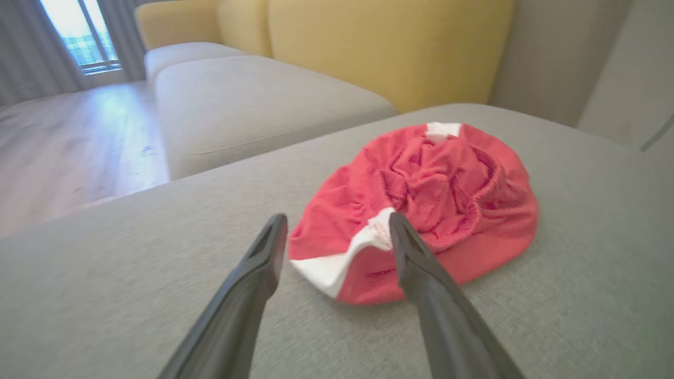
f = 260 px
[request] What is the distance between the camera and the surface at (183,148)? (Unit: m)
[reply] Estimated at 0.485 m.
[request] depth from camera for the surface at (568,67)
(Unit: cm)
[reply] Somewhere near 62.8 cm.
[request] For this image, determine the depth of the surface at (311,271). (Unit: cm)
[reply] Roughly 16.0 cm from the viewpoint.
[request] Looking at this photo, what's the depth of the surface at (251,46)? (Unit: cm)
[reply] It's 160.1 cm away.
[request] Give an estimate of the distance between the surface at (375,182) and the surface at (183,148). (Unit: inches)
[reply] Approximately 17.5 in.
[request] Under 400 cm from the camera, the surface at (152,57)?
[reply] yes
